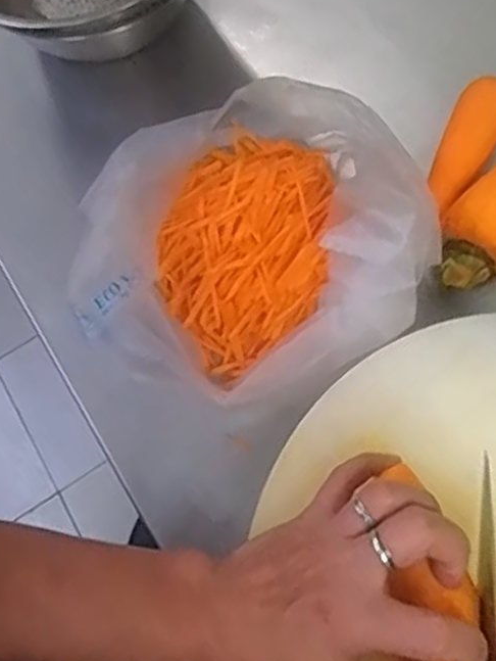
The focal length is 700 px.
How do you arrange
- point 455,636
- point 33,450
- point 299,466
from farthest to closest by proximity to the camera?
1. point 33,450
2. point 299,466
3. point 455,636

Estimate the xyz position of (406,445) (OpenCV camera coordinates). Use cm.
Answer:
(10.3, 7.3, 47.0)

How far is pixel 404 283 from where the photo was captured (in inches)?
18.55

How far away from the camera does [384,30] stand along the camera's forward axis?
2.323ft

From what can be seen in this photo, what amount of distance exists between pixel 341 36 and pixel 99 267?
381mm

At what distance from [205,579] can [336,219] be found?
0.246 meters

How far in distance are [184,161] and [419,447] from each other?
268 millimetres

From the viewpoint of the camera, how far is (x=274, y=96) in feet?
1.815

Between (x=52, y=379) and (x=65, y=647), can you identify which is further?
(x=52, y=379)

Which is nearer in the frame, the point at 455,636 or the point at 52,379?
the point at 455,636

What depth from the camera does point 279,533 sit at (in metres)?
0.416

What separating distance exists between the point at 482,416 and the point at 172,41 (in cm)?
45.0

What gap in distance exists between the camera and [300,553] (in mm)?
391

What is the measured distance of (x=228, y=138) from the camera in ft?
1.899

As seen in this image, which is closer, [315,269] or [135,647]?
[135,647]

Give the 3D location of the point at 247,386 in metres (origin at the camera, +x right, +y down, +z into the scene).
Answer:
(0.000, 0.039, 0.523)

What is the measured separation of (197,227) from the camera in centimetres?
54.6

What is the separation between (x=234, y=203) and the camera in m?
0.537

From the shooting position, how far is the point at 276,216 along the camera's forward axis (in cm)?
53.6

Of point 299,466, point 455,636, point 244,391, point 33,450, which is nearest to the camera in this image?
point 455,636

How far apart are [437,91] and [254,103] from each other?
0.296 m

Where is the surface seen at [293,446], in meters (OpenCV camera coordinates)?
(0.029, 0.072, 0.460)

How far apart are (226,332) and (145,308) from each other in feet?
0.221
